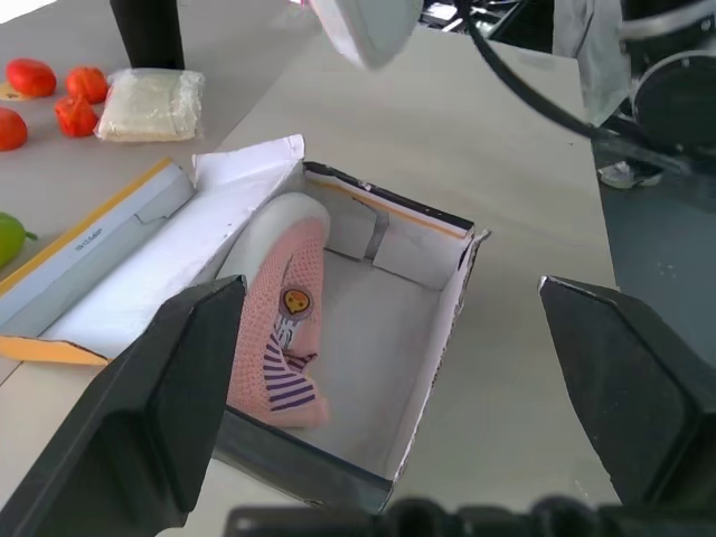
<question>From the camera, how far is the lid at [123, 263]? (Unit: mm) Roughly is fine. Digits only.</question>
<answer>294</answer>
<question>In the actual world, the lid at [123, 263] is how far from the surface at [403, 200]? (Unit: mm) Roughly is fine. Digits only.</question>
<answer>191</answer>
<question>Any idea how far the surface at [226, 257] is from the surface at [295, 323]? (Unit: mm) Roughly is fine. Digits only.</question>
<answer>58</answer>
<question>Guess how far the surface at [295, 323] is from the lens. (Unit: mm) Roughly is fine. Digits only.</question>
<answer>268</answer>
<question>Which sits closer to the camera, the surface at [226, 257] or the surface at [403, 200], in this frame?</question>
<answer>surface at [226, 257]</answer>
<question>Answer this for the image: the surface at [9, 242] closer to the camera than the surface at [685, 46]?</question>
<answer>no</answer>
